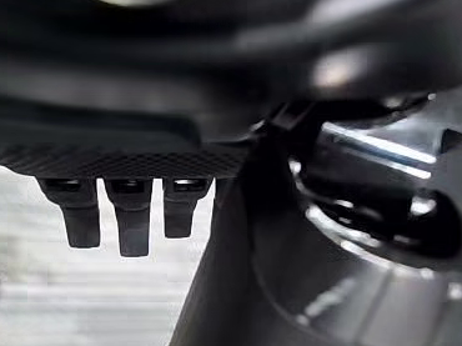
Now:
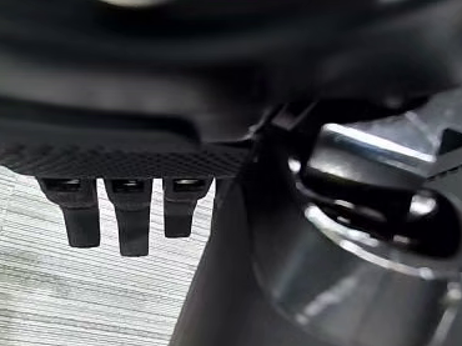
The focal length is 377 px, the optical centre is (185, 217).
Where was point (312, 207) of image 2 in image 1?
moved
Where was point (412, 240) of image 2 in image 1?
on the gripper
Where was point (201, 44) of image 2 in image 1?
on the gripper
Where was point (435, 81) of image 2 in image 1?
on the gripper
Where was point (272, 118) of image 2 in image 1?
on the gripper
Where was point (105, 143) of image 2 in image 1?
on the gripper
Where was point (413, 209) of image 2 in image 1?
on the gripper
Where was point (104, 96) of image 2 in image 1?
on the gripper
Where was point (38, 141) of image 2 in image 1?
on the gripper
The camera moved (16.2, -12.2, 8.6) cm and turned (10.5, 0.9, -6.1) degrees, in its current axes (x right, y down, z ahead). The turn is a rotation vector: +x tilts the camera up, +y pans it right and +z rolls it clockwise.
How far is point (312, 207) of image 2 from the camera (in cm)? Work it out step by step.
Same point in image 1: it moved, so can't triangulate
Depth ≈ 7.5 cm
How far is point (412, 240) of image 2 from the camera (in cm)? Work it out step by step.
Same point in image 1: it moves with the camera, so can't triangulate
Depth ≈ 7.4 cm
